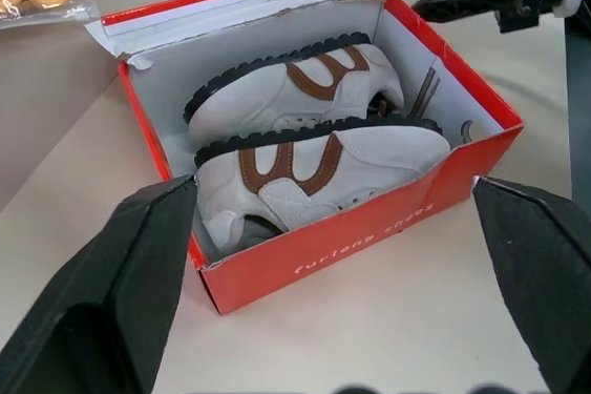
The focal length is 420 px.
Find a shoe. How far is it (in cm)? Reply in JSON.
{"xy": [329, 80], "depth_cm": 26.6}
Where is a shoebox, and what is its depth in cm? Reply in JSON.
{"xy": [174, 43], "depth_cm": 25.2}
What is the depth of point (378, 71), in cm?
27.7
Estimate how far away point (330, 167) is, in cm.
23.0
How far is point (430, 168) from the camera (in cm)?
21.0
